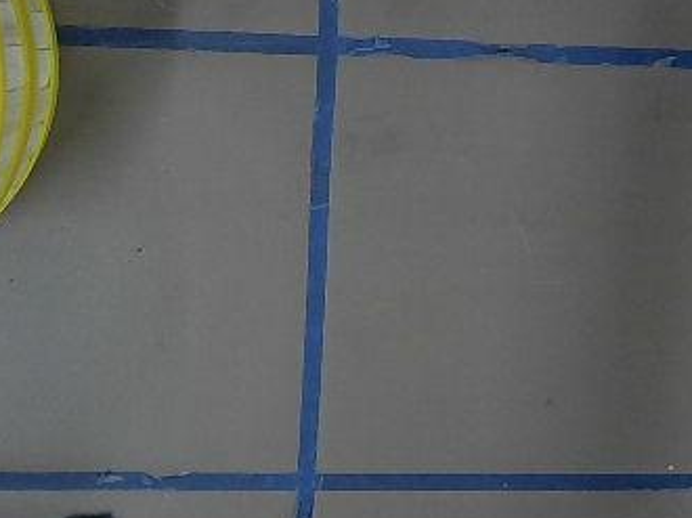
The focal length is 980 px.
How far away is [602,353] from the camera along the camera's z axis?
0.545m

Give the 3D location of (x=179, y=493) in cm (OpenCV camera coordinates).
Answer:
(-9.1, 12.8, 54.4)

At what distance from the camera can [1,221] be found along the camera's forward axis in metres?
0.499

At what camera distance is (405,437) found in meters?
0.547

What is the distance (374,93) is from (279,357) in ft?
0.493

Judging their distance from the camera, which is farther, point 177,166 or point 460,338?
point 460,338

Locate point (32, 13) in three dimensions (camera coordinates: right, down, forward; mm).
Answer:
(-142, -111, 431)

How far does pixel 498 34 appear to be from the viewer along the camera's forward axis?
0.494 metres

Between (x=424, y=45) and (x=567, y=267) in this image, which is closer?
(x=424, y=45)

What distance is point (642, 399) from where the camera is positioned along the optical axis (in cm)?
55.5

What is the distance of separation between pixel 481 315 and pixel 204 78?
0.638 ft

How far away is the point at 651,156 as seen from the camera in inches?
20.39

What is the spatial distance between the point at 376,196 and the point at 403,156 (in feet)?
0.083

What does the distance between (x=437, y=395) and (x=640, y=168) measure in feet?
0.539

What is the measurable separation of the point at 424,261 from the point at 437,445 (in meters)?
0.106

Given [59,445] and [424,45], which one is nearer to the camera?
[424,45]

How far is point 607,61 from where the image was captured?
1.648 feet

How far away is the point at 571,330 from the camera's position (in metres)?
0.540

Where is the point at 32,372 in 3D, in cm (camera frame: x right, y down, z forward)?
(-16.5, 6.0, 51.9)

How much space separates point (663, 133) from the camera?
51.5cm

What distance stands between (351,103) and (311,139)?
0.028m
